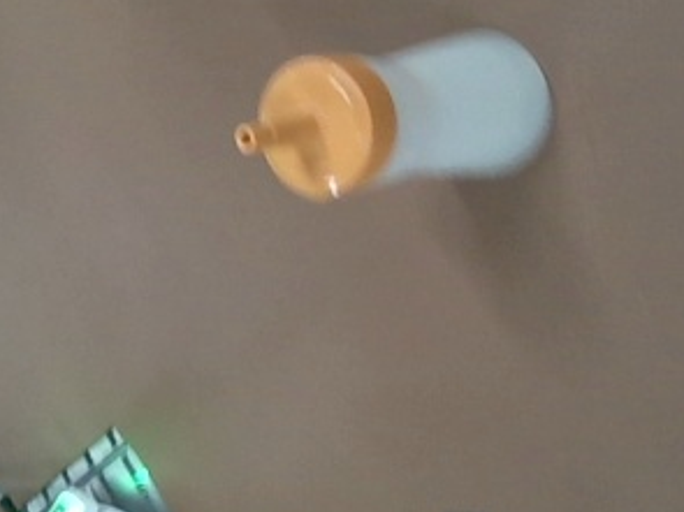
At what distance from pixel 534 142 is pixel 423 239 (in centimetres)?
8.8

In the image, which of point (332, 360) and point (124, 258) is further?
point (124, 258)

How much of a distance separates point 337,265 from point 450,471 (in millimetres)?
134

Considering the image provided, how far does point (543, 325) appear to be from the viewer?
475mm

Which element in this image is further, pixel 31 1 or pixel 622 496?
pixel 31 1

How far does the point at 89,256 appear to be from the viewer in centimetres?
66.5

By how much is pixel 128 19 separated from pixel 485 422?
348 mm

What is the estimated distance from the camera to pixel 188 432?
2.105 ft

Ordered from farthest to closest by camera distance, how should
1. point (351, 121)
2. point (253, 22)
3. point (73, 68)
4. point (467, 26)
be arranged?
point (73, 68)
point (253, 22)
point (467, 26)
point (351, 121)

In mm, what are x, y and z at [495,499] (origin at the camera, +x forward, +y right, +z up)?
(512, 83, -133)

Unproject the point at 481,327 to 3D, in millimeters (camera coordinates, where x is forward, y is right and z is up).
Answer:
(495, 73, -38)

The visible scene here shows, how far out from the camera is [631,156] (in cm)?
43.4

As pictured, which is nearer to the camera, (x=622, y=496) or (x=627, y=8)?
(x=627, y=8)

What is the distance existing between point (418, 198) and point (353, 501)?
200 millimetres

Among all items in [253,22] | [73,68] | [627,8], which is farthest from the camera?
[73,68]

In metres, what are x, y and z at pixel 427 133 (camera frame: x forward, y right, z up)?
(0.362, 0.034, 0.049)

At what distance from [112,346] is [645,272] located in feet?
1.295

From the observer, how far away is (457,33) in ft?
1.538

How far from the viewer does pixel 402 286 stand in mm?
518

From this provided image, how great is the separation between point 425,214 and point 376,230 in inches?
1.31

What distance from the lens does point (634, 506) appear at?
0.469m

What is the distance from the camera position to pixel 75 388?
0.706 m

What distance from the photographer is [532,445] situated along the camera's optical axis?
1.617 feet
